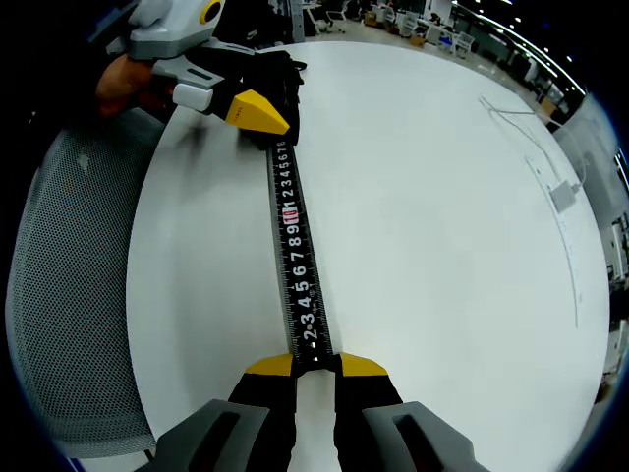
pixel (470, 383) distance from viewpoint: 0.109 m
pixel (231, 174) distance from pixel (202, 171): 0.035 m
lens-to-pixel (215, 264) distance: 0.142 m
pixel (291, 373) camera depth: 0.081 m
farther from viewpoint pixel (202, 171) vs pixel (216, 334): pixel (202, 171)
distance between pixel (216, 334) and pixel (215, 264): 0.052 m
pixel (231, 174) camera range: 0.167 m
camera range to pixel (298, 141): 0.177 m
